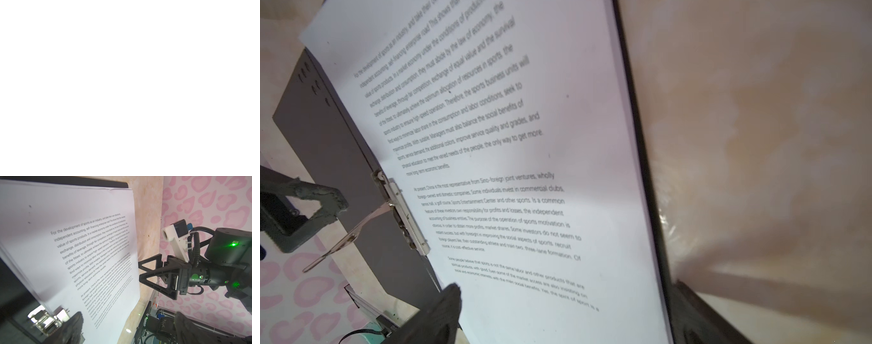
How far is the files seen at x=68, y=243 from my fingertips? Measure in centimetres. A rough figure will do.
About 10 centimetres

